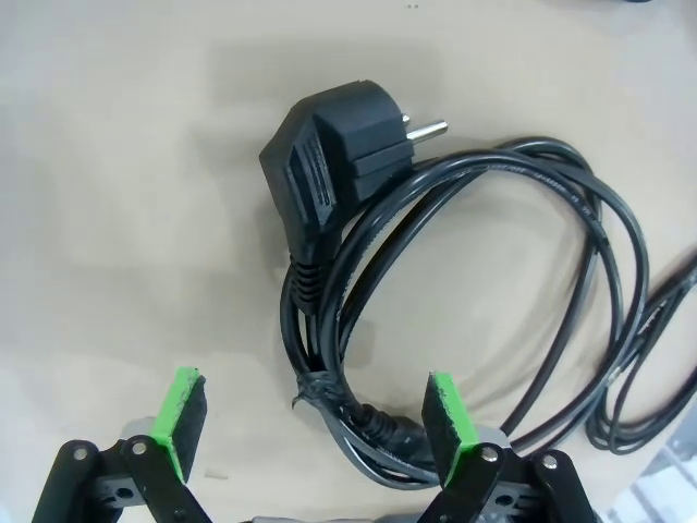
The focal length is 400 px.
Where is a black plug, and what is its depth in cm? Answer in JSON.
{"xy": [342, 144], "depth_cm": 9.4}
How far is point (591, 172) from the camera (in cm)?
14.0
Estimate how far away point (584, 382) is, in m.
0.200
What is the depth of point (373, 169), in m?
0.098
